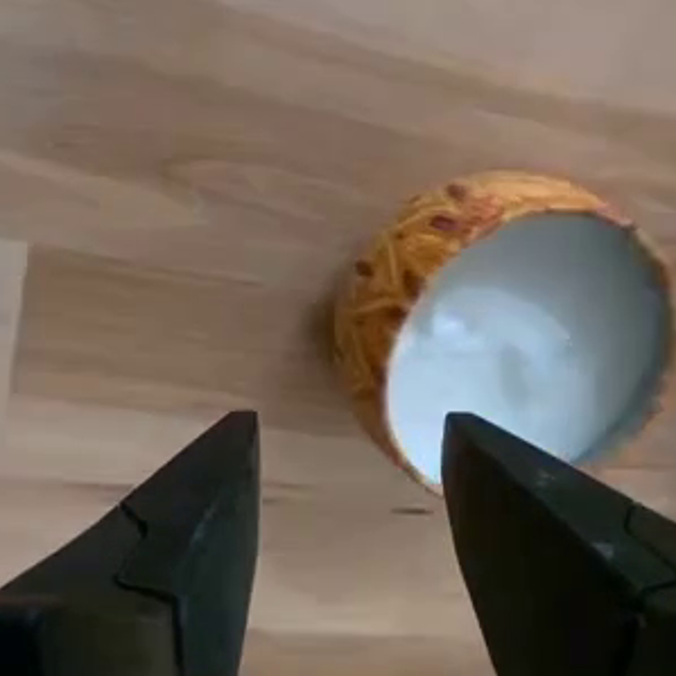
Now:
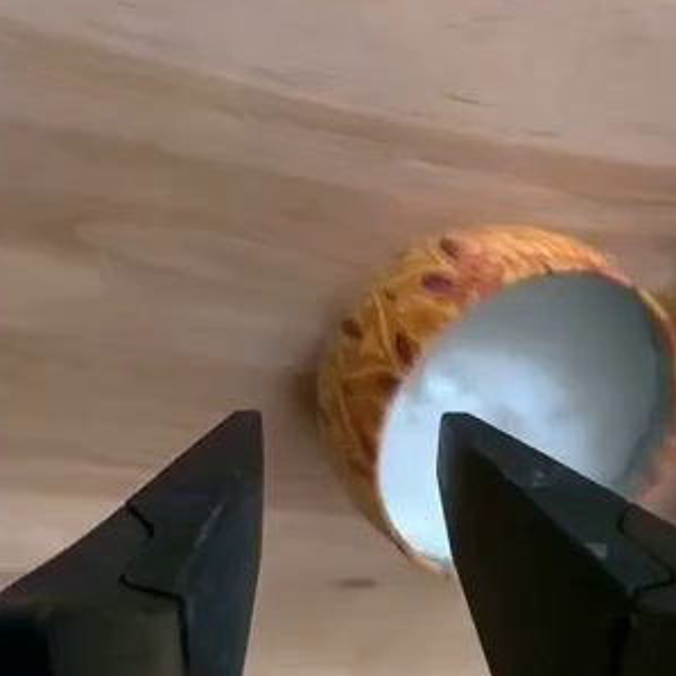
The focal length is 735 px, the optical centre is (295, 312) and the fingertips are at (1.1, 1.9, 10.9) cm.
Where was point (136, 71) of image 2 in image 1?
[230, 19]
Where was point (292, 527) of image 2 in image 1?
[321, 453]
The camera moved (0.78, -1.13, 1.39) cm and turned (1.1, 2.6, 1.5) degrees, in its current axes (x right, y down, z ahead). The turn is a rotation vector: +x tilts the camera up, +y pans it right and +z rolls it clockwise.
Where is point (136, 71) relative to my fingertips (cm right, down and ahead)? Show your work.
In image 1: (230, 19)
Lens distortion: small
Without the rotation = (230, 19) rotated by (-1.1, -2.6, -1.5) degrees = (189, 36)
Shift in x = 189 - 136 = 53 px
Pixels from centre = 189 - 295 = -106 px
Depth = (focal length * move right - pixels from centre * move ahead) / shift = (735 * 0.78 - (-106) * 1.39) / 53 = (573.3 - (-147.34)) / 53 = 720.64 / 53 = 13.6 cm
Right of the camera = (x - centre x) * depth / focal length = (136 - 295) * 13.6 / 735 = -2.9 cm
Down from the camera = (y - centre y) * depth / focal length = (71 - 312) * 13.6 / 735 = -4.5 cm
Offset = (right, down, depth) - fingertips = (-2.9, -4.5, 13.6) - (1.1, 1.9, 10.9) = (-4.0, -6.4, 2.7) cm
Between the fingers? no
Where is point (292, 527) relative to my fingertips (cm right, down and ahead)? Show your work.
In image 1: (321, 453)
Lens distortion: small
Without the rotation = (321, 453) rotated by (-1.1, -2.6, -1.5) degrees = (292, 467)
Shift in y = 467 - 527 = -60 px
Pixels from centre = 467 - 312 = 155 px
Depth = (focal length * move down - pixels from centre * move ahead) / shift = (735 * (-1.13) - 155 * 1.39) / (-60) = (-830.55 - 215.45) / (-60) = -1046 / (-60) = 17.4 cm
Right of the camera = (x - centre x) * depth / focal length = (292 - 295) * 17.4 / 735 = -0.1 cm
Down from the camera = (y - centre y) * depth / focal length = (527 - 312) * 17.4 / 735 = 5.1 cm
Offset = (right, down, depth) - fingertips = (-0.1, 5.1, 17.4) - (1.1, 1.9, 10.9) = (-1.2, 3.2, 6.5) cm
Between the fingers? no
